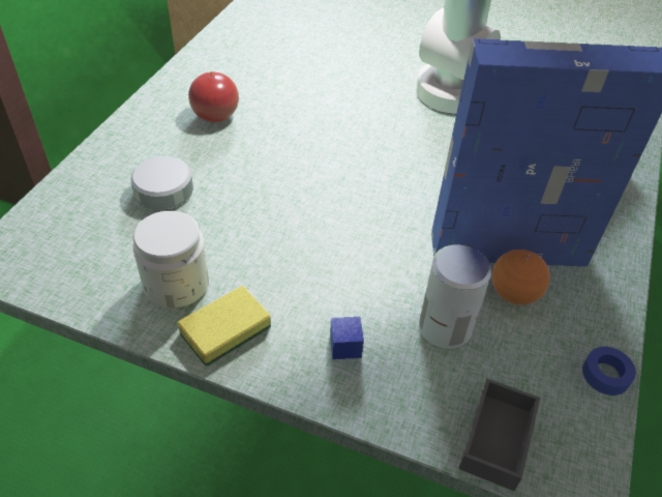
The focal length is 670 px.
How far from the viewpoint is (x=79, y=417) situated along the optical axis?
60.15 inches

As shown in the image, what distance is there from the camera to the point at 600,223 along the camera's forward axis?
85.1 cm

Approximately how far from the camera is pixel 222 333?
2.580 ft

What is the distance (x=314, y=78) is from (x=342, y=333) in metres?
0.581

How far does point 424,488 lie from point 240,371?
2.697 feet

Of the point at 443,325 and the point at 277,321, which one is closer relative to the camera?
the point at 443,325

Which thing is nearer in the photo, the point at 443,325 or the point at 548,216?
the point at 443,325

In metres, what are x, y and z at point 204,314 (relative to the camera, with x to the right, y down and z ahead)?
(-0.152, 0.079, 0.805)

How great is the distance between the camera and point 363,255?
0.912m

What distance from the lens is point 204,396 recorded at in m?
1.577

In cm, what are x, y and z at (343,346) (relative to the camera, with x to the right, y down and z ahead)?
(1.5, 11.3, 77.8)

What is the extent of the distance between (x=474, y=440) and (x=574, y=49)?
435mm

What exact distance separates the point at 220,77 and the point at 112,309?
1.386 ft

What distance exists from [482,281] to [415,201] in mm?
283

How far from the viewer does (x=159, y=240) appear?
2.573 ft

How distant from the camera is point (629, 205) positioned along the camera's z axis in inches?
39.41

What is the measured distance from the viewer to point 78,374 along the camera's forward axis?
1.604 m

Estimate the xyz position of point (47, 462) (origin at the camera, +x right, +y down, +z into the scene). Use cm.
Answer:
(-61.4, 46.2, 145.4)

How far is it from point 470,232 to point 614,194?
0.179 metres

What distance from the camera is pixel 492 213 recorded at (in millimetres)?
842
